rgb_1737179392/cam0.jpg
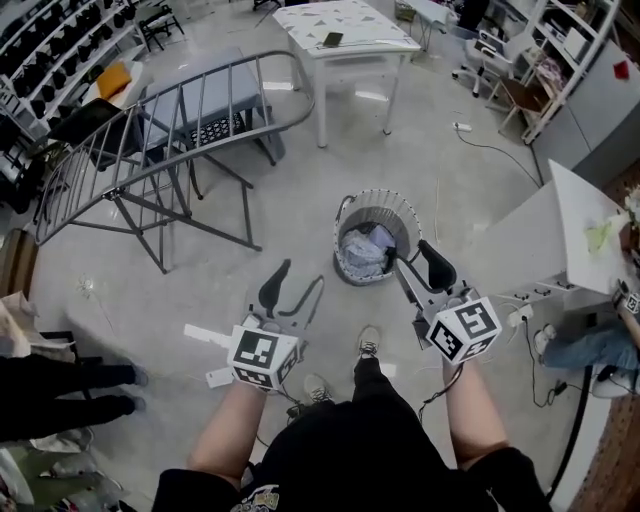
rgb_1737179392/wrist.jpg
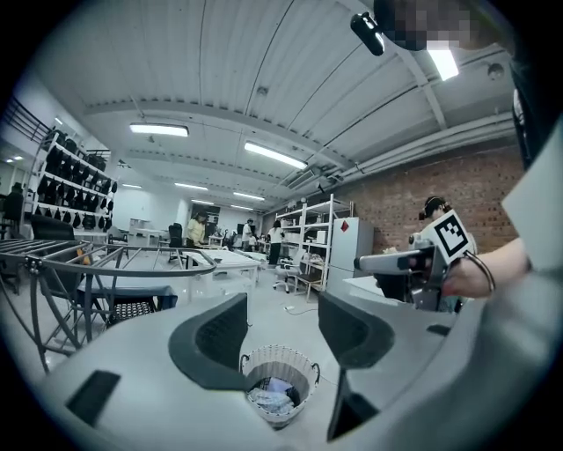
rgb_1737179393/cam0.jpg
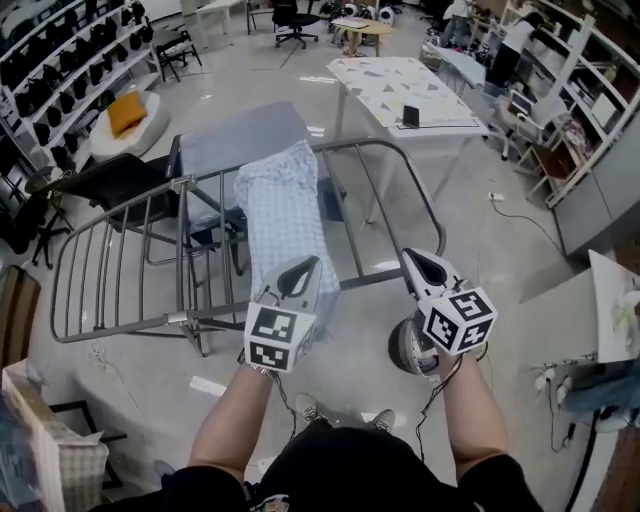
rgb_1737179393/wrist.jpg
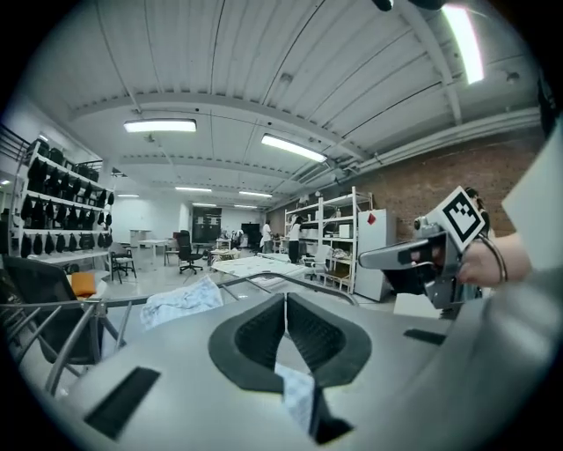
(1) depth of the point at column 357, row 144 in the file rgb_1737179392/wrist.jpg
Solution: ~2.06m
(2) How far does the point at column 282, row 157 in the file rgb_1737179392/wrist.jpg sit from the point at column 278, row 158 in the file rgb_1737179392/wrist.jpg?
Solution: ~0.09m
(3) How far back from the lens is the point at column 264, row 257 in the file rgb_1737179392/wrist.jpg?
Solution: ~2.69m
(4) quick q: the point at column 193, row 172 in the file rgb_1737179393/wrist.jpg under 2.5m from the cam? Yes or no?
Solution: no
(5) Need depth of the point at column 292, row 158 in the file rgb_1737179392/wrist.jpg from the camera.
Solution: ~2.29m
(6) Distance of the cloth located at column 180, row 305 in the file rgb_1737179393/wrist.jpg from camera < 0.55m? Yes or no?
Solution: yes
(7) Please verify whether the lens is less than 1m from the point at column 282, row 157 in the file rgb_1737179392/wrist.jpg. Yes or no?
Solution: no
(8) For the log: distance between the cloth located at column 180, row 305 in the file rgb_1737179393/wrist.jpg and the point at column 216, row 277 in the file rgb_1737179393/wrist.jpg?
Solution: ~3.09m
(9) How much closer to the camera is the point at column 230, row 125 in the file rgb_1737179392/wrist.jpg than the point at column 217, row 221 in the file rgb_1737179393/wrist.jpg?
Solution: 2.94m
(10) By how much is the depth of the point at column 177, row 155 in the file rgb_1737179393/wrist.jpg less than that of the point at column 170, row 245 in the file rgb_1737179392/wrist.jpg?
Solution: 0.56m
